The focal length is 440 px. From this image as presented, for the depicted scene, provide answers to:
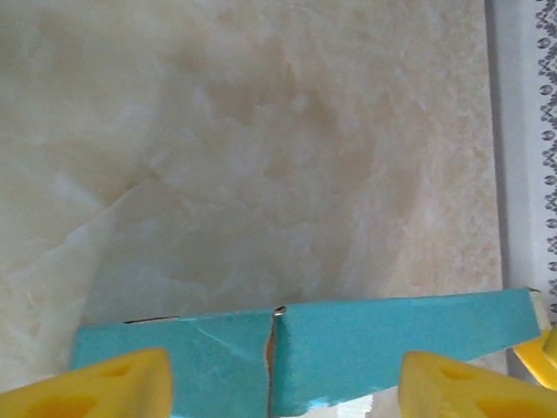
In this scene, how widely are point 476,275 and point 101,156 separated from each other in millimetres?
452

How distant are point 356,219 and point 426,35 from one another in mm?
213

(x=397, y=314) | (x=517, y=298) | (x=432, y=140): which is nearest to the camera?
(x=397, y=314)

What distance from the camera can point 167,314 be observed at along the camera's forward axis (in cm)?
22.5

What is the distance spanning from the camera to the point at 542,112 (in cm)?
57.0

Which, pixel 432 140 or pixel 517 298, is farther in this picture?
pixel 432 140

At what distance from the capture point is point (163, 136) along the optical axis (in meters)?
0.224

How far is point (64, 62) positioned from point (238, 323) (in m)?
0.146

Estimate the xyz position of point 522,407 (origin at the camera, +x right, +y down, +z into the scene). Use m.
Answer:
(0.040, 0.033, 0.070)

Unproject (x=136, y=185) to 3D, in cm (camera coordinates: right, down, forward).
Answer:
(-7.0, -1.2, 21.4)

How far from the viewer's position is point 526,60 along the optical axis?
57.4 cm

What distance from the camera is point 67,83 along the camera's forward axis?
19.2cm

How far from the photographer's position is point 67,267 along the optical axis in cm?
19.1

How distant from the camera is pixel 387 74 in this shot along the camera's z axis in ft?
1.222

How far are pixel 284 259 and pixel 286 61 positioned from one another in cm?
13.0

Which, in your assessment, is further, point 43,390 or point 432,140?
point 432,140

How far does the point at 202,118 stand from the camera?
24.2 centimetres

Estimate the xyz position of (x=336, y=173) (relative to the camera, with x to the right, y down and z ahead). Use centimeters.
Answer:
(4.3, -2.7, 32.3)

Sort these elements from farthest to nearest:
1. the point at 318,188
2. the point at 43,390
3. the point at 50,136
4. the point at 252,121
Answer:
1. the point at 318,188
2. the point at 252,121
3. the point at 50,136
4. the point at 43,390

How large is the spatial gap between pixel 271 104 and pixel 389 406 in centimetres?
27.5

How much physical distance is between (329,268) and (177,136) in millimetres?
150

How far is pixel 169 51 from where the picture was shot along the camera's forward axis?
22.7cm

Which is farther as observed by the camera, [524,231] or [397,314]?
[524,231]
